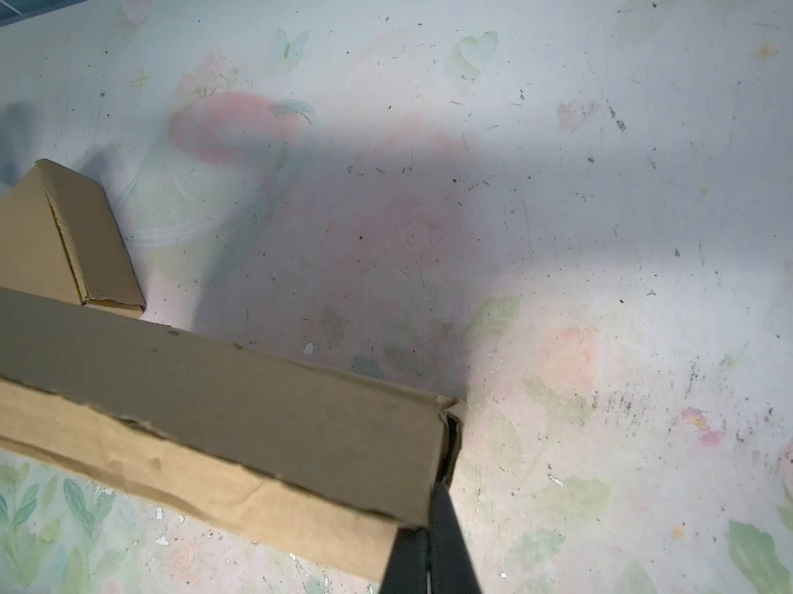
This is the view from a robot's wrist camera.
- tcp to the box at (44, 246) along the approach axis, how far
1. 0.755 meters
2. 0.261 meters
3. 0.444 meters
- 2.
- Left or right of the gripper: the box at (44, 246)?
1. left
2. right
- 1.
